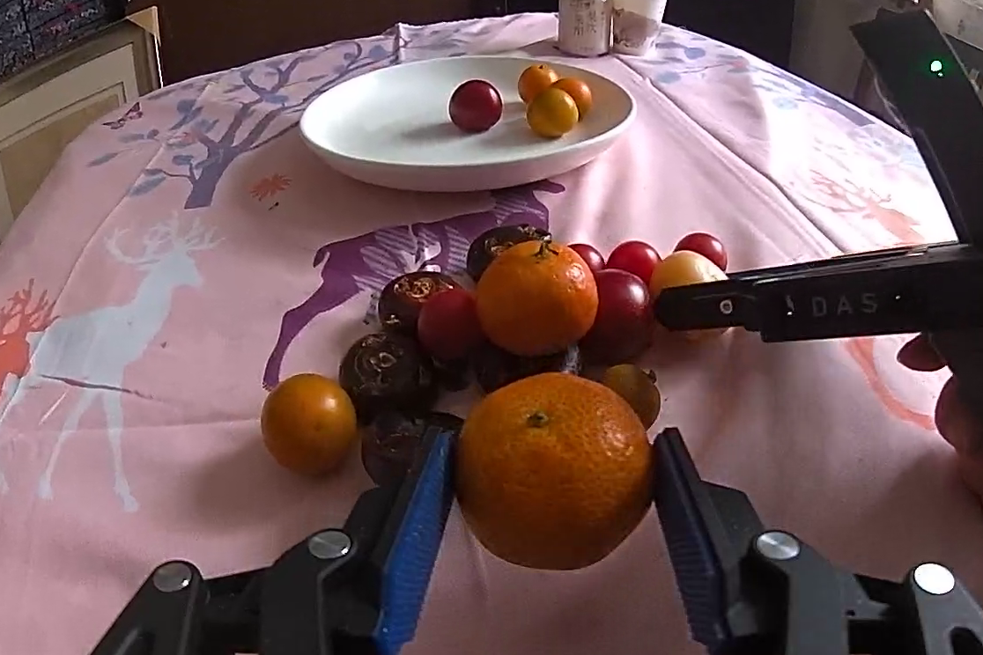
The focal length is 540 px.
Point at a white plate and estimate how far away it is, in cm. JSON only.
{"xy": [383, 142], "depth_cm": 39.2}
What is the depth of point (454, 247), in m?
0.305
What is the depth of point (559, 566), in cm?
10.9
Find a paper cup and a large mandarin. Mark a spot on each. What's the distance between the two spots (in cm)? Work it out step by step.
Paper cup: pixel (639, 16), depth ≈ 58.8 cm
Large mandarin: pixel (552, 468), depth ≈ 10.6 cm
Gap in the image plane ≈ 40.5 cm
Depth gap = 58.8 - 10.6 = 48.2 cm
Total distance = sqrt(gap in the image plane^2 + depth gap^2) = sqrt(40.5^2 + 48.2^2) = 63.0 cm
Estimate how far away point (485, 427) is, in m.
0.115
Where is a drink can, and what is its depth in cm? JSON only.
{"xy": [583, 19], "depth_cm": 58.5}
